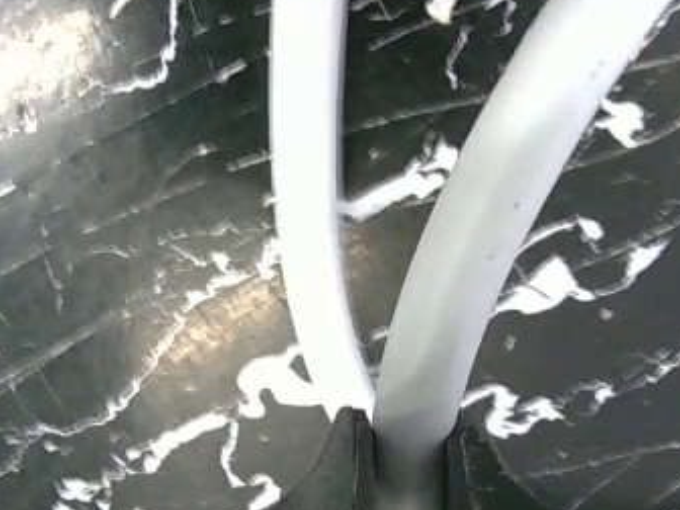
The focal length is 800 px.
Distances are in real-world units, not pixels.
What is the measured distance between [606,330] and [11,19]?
167mm

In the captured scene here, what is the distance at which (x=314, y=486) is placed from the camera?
3.85 inches

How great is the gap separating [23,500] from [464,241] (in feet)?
0.52

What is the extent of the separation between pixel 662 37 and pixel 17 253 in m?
0.16

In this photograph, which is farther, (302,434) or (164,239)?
(302,434)

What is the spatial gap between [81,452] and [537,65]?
15.9 cm

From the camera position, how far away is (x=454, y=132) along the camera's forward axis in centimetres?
18.8

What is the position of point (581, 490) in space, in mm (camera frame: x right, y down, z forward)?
(79, 77, 250)

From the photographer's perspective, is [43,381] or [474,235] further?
[43,381]

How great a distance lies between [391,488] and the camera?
0.414 feet

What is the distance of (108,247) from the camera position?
18.5cm

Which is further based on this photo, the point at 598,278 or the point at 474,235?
the point at 598,278

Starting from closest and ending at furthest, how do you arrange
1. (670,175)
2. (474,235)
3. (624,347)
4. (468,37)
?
(474,235), (468,37), (670,175), (624,347)

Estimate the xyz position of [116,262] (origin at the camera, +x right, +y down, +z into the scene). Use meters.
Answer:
(-0.051, 0.002, 0.187)

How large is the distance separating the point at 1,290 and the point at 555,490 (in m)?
0.17

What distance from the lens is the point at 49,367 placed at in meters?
0.20

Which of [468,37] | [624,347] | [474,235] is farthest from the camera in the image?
[624,347]

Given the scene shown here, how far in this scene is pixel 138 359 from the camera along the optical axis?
199 millimetres

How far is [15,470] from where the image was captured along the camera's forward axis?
0.21 metres

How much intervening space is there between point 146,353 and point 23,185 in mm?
49

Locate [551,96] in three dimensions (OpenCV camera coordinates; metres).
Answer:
(0.027, -0.020, 0.101)

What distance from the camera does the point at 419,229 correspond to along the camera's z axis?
197 millimetres

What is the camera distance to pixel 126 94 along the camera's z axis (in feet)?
0.56
